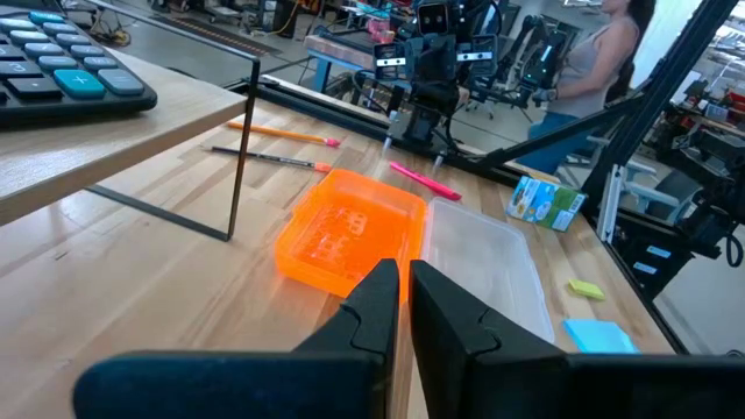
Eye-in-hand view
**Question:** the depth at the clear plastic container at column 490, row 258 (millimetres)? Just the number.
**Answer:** 500

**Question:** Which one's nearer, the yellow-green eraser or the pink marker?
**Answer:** yellow-green eraser

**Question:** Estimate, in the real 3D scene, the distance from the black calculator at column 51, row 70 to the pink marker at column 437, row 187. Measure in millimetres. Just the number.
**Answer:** 517

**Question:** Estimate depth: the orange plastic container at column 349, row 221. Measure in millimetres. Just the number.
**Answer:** 474

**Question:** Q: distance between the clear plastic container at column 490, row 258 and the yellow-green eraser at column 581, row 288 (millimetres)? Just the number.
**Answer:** 127

